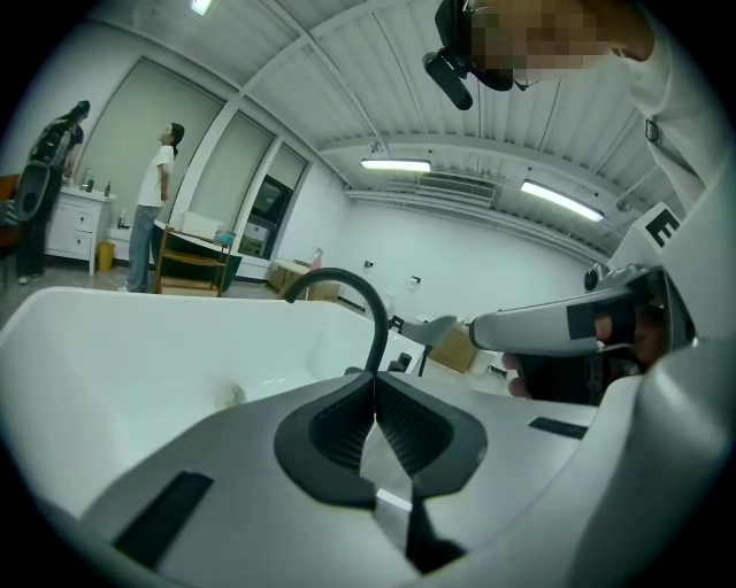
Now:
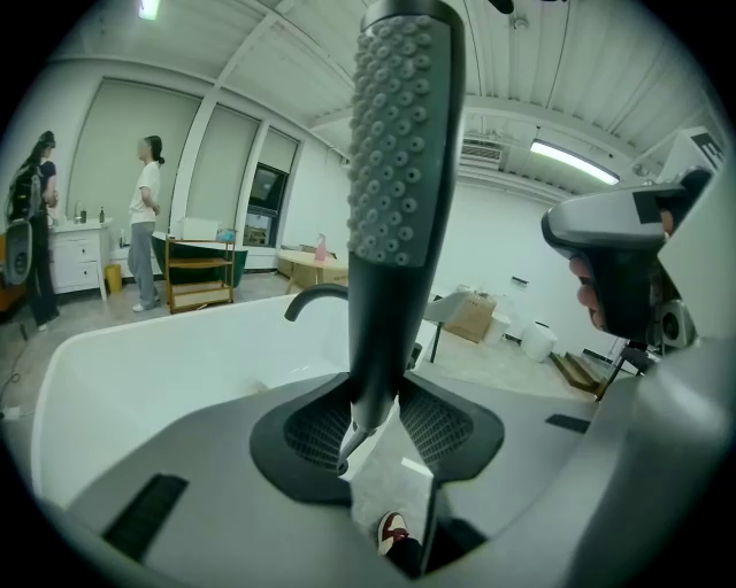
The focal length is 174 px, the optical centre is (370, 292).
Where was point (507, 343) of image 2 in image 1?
[493, 375]
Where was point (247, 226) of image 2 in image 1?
[245, 235]
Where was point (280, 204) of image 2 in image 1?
[280, 219]
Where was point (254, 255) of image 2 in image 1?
[247, 263]
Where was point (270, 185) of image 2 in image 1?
[273, 200]
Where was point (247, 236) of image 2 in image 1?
[243, 244]
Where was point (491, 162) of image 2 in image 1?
[484, 200]
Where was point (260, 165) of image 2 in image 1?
[267, 178]
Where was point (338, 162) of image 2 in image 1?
[341, 187]
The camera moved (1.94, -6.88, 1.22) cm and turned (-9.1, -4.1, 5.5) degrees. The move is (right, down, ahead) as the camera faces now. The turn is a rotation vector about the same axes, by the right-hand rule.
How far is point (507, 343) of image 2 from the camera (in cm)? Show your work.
Match in image 1: (493, 375)
Lens distortion: too large to triangulate
Estimated depth ≈ 233.5 cm
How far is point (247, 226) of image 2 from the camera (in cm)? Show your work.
Match in image 1: (245, 235)
Lens distortion: too large to triangulate
Estimated depth ≈ 241.2 cm
